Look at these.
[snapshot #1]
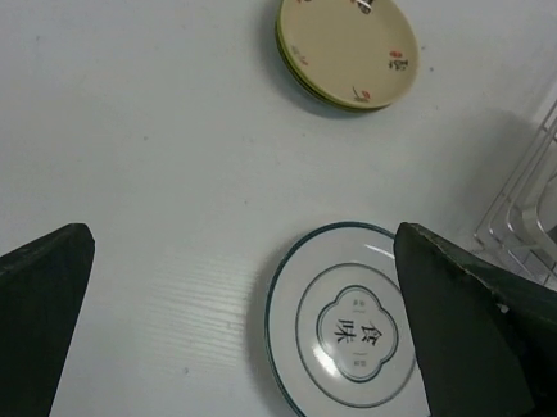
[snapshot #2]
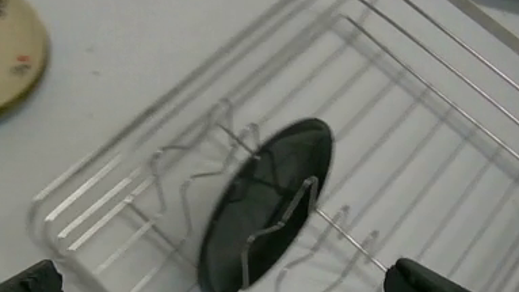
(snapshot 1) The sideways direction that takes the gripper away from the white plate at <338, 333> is left.
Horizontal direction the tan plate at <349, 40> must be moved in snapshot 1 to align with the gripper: left.
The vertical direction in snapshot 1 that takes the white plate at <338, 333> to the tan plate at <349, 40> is up.
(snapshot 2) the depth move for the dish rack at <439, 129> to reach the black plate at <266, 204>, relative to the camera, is closer
